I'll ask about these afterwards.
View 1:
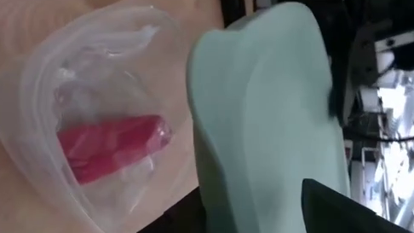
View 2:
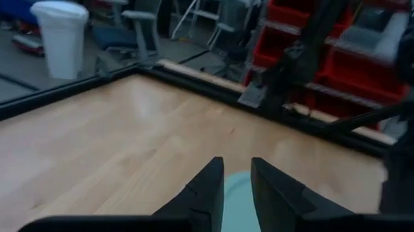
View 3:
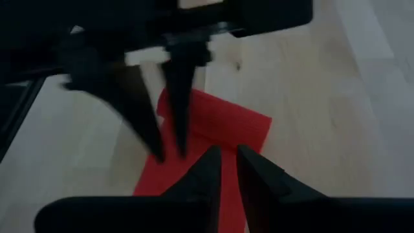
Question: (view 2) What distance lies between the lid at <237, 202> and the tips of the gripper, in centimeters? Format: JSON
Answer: {"estimate_cm": 21}

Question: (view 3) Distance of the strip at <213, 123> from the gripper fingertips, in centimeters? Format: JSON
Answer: {"estimate_cm": 8}

